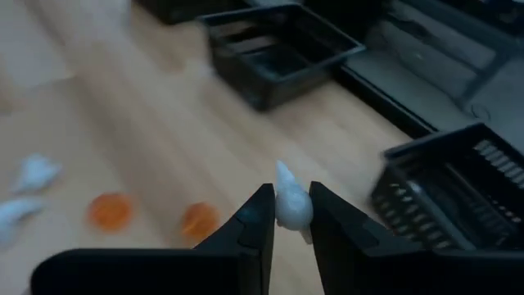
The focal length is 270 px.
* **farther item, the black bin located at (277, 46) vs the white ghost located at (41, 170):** The black bin.
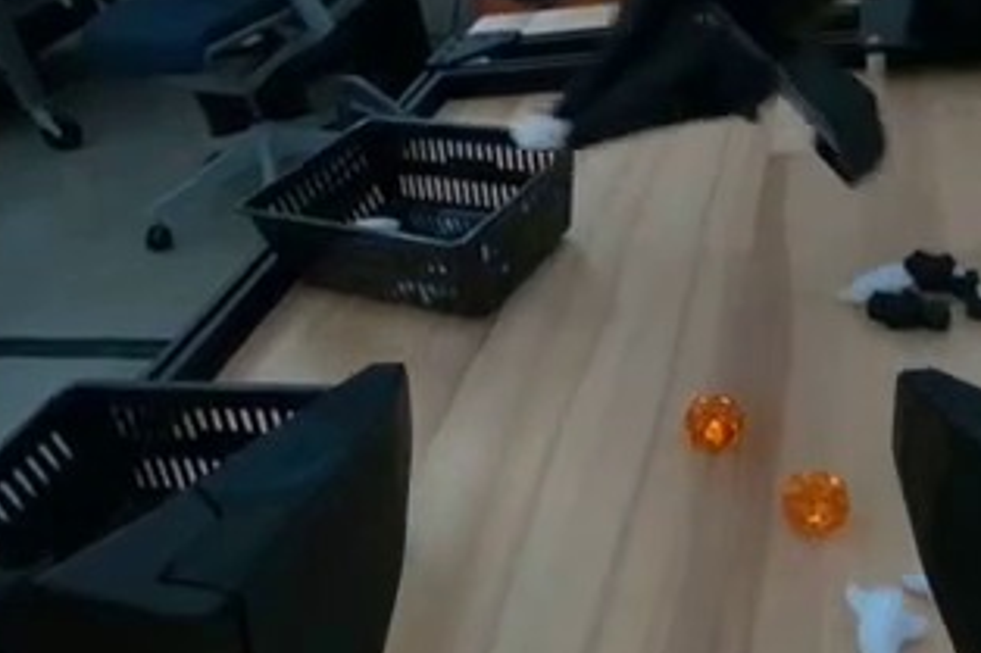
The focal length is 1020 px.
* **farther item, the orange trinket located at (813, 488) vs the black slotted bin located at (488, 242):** The black slotted bin.
